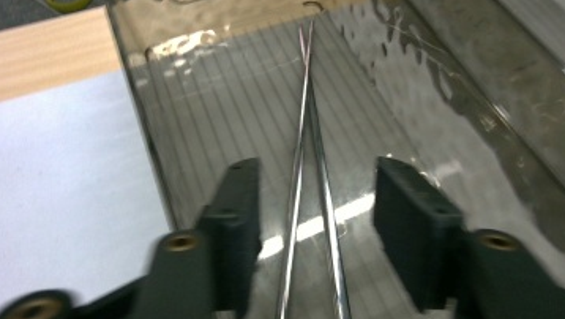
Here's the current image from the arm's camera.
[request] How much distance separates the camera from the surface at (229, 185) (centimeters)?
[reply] 9.1 centimeters
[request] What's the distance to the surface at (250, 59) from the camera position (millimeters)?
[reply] 261 millimeters
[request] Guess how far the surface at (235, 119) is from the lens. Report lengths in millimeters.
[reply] 238 millimeters
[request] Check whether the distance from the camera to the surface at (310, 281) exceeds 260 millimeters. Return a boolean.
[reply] False
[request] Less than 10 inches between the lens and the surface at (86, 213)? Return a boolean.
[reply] True
